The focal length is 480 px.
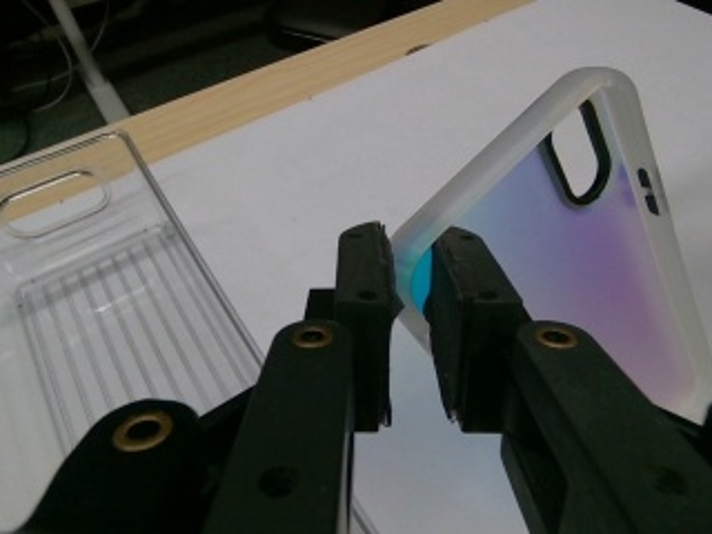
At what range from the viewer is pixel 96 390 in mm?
250

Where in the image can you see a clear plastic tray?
[72, 301]

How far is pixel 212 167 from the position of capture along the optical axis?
1.149 feet

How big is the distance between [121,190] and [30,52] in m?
1.790

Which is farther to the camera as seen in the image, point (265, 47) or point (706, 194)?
point (265, 47)

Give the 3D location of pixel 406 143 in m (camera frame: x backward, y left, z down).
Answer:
(-0.359, -0.038, -0.092)

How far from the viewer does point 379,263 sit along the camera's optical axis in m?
0.094

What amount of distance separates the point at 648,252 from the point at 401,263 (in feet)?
0.233

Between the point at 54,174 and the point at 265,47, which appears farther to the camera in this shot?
the point at 265,47

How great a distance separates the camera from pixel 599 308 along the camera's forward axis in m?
0.133

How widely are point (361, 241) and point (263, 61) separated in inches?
66.19

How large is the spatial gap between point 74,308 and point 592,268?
0.898 feet

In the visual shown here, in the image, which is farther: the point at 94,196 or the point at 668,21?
the point at 668,21

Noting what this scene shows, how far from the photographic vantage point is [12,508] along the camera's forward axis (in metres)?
0.218

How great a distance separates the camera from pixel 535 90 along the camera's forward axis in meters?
0.397

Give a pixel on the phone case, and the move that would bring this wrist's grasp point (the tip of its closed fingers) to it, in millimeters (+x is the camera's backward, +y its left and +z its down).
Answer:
(572, 243), offset (-2, -37, -7)

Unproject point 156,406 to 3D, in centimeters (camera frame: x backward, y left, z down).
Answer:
(-6.6, 2.7, 1.9)

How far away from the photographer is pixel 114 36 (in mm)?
1734

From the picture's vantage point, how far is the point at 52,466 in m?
0.228
